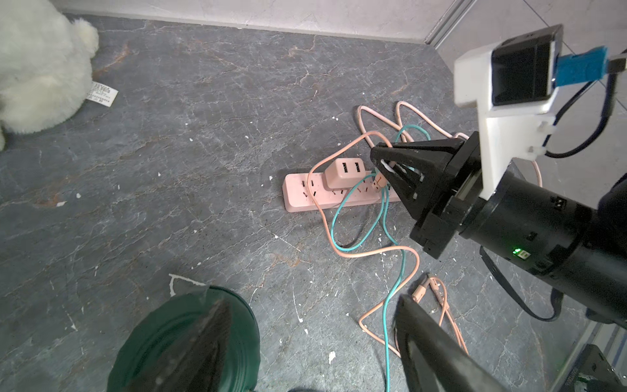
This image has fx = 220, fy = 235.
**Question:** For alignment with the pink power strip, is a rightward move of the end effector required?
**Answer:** yes

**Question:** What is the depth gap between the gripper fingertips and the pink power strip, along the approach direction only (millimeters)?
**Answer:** 222 millimetres

